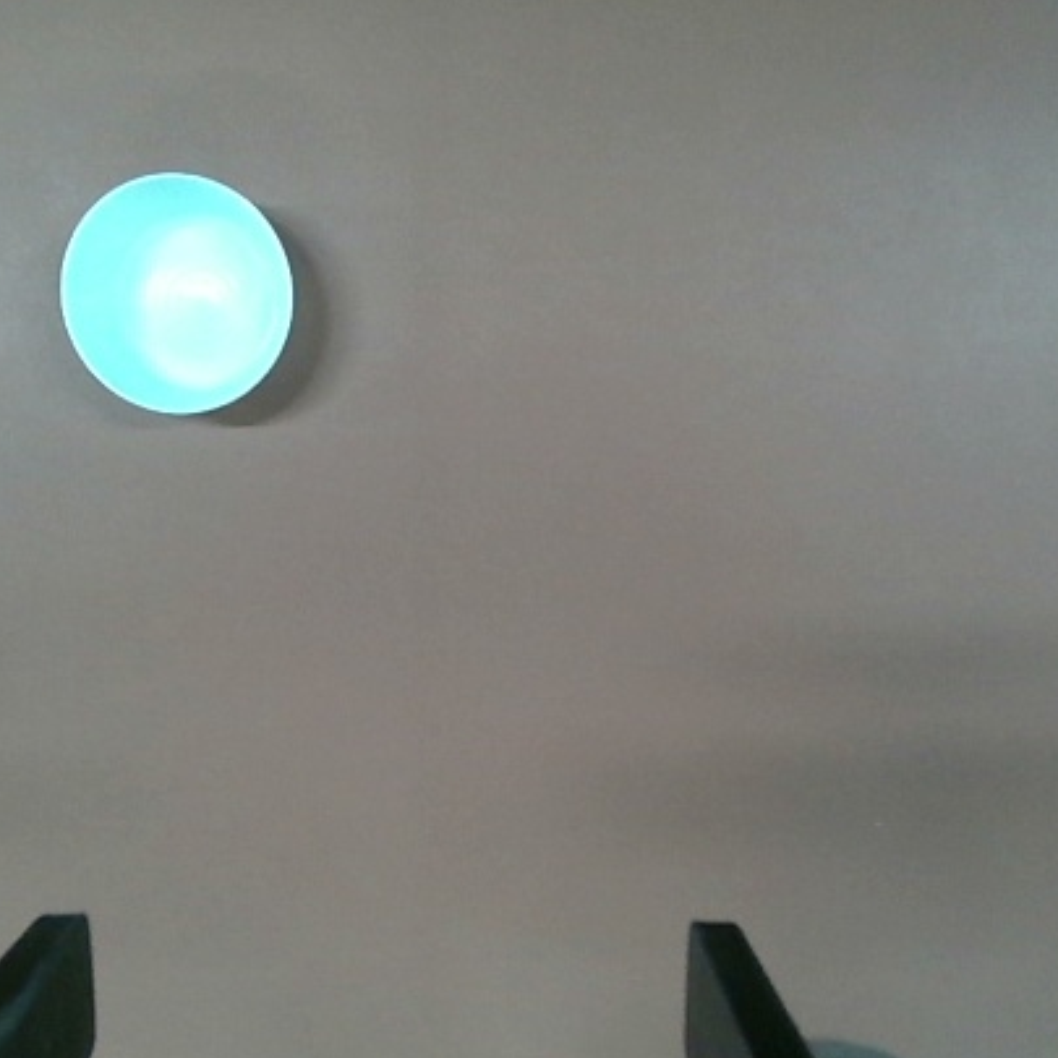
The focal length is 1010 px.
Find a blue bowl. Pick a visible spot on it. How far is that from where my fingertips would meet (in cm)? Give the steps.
Where the fingertips would meet: pixel (399, 944), depth ≈ 16.4 cm
Blue bowl: pixel (176, 296), depth ≈ 55.1 cm
Forward = object depth − fingertip depth = 55.1 − 16.4 = 38.7 cm
Right of the fingertips ≈ -14.8 cm
Down from the fingertips ≈ -21.3 cm
Straight-line distance = √(forward² + right² + down²) = √(38.7² + (-14.8)² + (-21.3)²) = 46.6 cm
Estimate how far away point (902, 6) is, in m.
0.523
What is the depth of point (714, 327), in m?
0.552
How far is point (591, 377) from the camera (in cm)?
55.8
